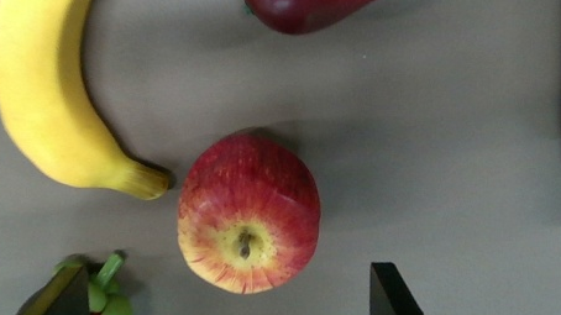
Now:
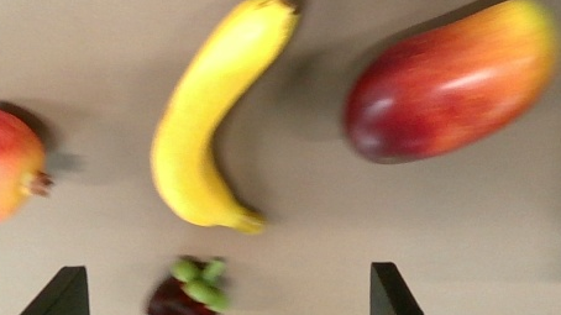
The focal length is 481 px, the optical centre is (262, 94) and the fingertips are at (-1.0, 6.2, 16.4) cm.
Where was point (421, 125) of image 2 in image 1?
out of view
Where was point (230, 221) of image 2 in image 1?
[119, 180]
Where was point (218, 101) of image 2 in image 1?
out of view
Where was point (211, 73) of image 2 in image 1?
out of view
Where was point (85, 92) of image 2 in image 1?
out of view
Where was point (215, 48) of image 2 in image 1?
out of view
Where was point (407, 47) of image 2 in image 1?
out of view
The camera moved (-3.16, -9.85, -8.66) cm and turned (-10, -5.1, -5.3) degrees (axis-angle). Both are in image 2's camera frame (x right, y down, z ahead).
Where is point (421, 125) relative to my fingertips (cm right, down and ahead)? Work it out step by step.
In image 1: out of view, so can't triangulate
Estimated depth ~ 24.6 cm
Right of the camera = (x - centre x) * depth / focal length = (421 - 262) * 24.6 / 481 = 8.1 cm
Down from the camera = (y - centre y) * depth / focal length = (125 - 94) * 24.6 / 481 = 1.6 cm
Offset = (right, down, depth) - fingertips = (8.1, 1.6, 24.6) - (-1.0, 6.2, 16.4) = (9.1, -4.6, 8.2) cm
If I closed now, would that point be between the fingertips? no
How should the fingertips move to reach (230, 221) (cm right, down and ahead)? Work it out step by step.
In image 1: (119, 180)
Lens distortion: small
With the camera's turn undone = (119, 180) rotated by (10, 5.1, 5.3) degrees = (163, 83)
Disparity in y = 83 - 221 = -138 px
Pixels from centre = 83 - 94 = -11 px
Depth = (focal length * move down - pixels from centre * move ahead) / disparity = (481 * (-9.85) - (-11) * (-8.66)) / (-138) = (-4737.85 - 95.26) / (-138) = -4833.11 / (-138) = 35.0 cm
Right of the camera = (x - centre x) * depth / focal length = (230 - 262) * 35.0 / 481 = -2.3 cm
Down from the camera = (y - centre y) * depth / focal length = (221 - 94) * 35.0 / 481 = 9.2 cm
Offset = (right, down, depth) - fingertips = (-2.3, 9.2, 35.0) - (-1.0, 6.2, 16.4) = (-1.3, 3.0, 18.6) cm
If I closed now, would that point be between the fingertips? no
